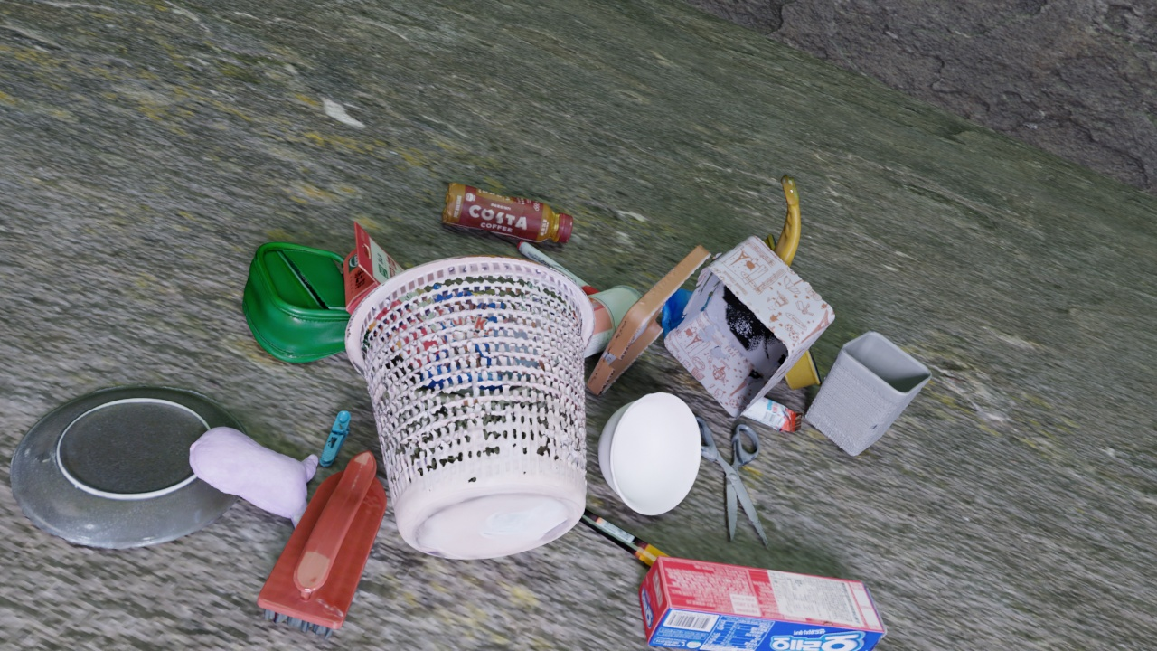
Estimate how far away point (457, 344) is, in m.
0.906
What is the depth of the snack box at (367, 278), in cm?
85.5
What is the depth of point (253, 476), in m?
0.665
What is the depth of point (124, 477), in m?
0.667
